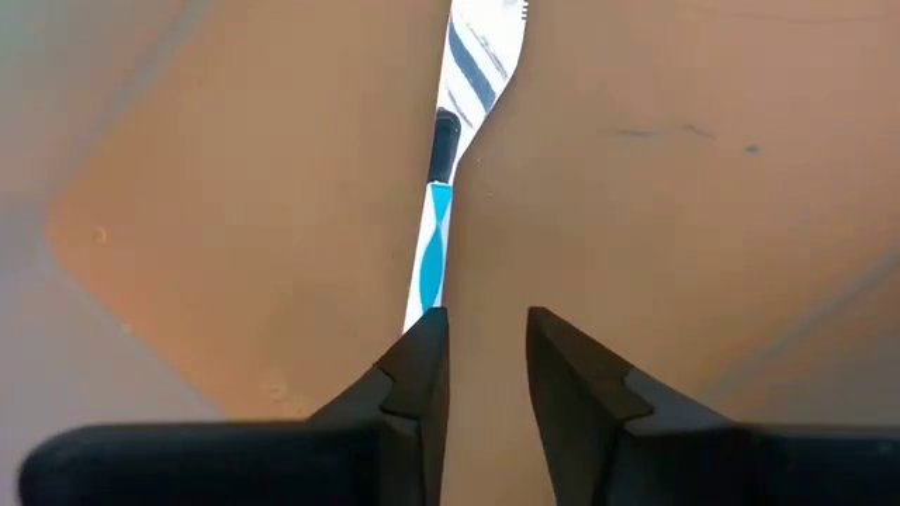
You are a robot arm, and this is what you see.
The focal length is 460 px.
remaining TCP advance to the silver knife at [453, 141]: 2.1 cm
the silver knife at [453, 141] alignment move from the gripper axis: left: 0.9 cm, up: 4.2 cm
